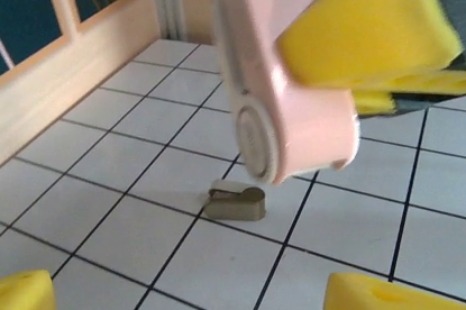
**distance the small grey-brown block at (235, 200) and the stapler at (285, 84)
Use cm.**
38 cm

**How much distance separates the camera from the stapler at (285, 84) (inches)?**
Maybe 4 in.

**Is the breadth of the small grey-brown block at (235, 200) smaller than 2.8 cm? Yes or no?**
No.

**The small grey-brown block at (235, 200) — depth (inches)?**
Approximately 19 in.

